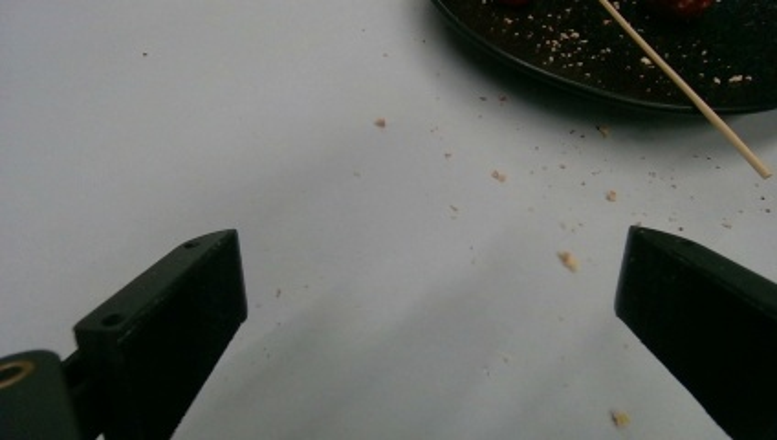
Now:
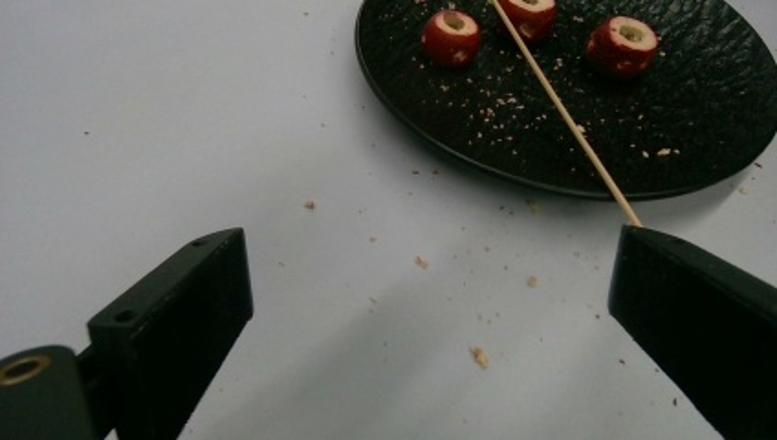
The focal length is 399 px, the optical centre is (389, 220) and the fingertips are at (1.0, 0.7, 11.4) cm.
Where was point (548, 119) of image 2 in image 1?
[612, 52]
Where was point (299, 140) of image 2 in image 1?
[363, 66]
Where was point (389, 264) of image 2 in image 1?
[466, 178]
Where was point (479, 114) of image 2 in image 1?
[545, 44]
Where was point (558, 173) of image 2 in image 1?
[635, 91]
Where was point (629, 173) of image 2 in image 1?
[706, 93]
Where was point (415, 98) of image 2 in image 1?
[483, 25]
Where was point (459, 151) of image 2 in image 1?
[535, 65]
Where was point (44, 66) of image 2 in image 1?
out of view
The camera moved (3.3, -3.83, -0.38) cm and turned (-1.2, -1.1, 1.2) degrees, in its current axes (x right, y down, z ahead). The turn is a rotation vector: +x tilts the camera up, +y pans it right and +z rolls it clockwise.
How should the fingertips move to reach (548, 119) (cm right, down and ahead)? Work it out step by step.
Match in image 1: (612, 52)
Lens distortion: small
Without the rotation = (612, 52) rotated by (1.2, 1.1, -1.2) degrees = (621, 35)
Shift in y = 35 - 119 = -84 px
Pixels from centre = 35 - 220 = -185 px
Depth = (focal length * move down - pixels from centre * move ahead) / shift = (399 * (-3.83) - (-185) * (-0.38)) / (-84) = (-1528.17 - 70.3) / (-84) = -1598.47 / (-84) = 19.0 cm
Right of the camera = (x - centre x) * depth / focal length = (548 - 389) * 19.0 / 399 = 7.6 cm
Down from the camera = (y - centre y) * depth / focal length = (119 - 220) * 19.0 / 399 = -4.8 cm
From the fingertips = (right, down, depth) - fingertips = (7.6, -4.8, 19.0) - (1.0, 0.7, 11.4) = (6.6, -5.5, 7.6) cm
Between the fingers? no
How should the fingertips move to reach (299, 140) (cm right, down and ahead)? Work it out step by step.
Match in image 1: (363, 66)
Lens distortion: small
Without the rotation = (363, 66) rotated by (1.2, 1.1, -1.2) degrees = (367, 57)
Shift in y = 57 - 140 = -83 px
Pixels from centre = 57 - 220 = -163 px
Depth = (focal length * move down - pixels from centre * move ahead) / shift = (399 * (-3.83) - (-163) * (-0.38)) / (-83) = (-1528.17 - 61.94) / (-83) = -1590.11 / (-83) = 19.2 cm
Right of the camera = (x - centre x) * depth / focal length = (299 - 389) * 19.2 / 399 = -4.3 cm
Down from the camera = (y - centre y) * depth / focal length = (140 - 220) * 19.2 / 399 = -3.8 cm
From the fingertips = (right, down, depth) - fingertips = (-4.3, -3.8, 19.2) - (1.0, 0.7, 11.4) = (-5.3, -4.5, 7.8) cm
Between the fingers? no
